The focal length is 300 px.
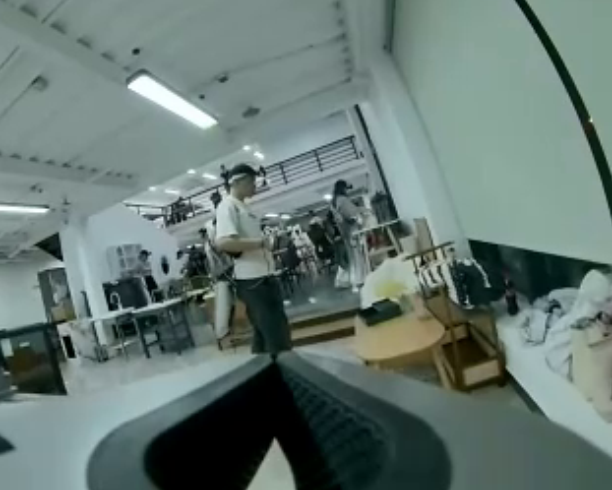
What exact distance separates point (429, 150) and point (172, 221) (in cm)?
394.2

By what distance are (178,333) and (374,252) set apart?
3181mm

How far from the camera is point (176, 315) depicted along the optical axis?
14.455 feet

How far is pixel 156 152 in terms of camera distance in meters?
3.748

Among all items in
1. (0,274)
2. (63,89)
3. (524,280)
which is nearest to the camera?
(524,280)

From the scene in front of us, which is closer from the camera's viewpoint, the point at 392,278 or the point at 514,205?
the point at 514,205

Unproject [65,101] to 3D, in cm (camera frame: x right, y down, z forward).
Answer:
(-216.6, -126.9, 198.4)

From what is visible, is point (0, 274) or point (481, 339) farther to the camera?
point (0, 274)

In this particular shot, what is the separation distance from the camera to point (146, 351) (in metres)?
4.141

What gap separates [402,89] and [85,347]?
6069 mm

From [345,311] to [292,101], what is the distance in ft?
9.099

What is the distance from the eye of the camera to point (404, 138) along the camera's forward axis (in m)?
2.464

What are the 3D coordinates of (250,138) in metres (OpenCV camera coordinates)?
(-0.745, -1.458, 3.844)

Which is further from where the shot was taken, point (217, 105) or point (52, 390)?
point (217, 105)

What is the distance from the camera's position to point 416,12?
1.518 meters

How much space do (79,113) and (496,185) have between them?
3.475 meters

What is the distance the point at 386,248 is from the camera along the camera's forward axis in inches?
151.84

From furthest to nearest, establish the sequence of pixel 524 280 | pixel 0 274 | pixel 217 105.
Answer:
pixel 0 274 → pixel 217 105 → pixel 524 280

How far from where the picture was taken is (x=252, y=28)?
6.837ft

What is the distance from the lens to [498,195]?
1.490m

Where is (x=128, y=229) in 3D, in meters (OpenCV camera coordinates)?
(-3.068, -0.224, 4.617)

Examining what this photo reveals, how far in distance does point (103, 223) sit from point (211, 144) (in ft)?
8.066

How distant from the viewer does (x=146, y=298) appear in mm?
4718
